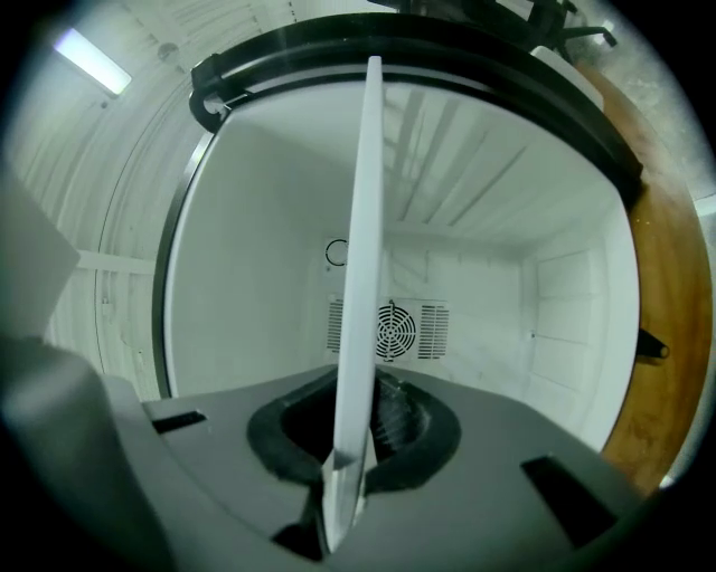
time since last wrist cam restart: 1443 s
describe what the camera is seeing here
A fisheye view past a grey gripper into a white box-like compartment with vents on its back wall, with a thin pale strip running up the middle and a wooden surface on the right.

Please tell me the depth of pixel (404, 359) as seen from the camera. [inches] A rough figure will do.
approx. 10 inches

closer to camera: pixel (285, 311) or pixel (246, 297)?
pixel (246, 297)

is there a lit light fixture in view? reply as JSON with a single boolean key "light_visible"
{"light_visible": true}

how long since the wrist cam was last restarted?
The wrist cam was last restarted 1443 s ago.

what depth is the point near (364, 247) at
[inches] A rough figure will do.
approx. 3 inches

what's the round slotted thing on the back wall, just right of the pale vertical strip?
It's a round vent grille, like a fan cover.

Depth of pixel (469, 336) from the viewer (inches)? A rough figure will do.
approx. 10 inches

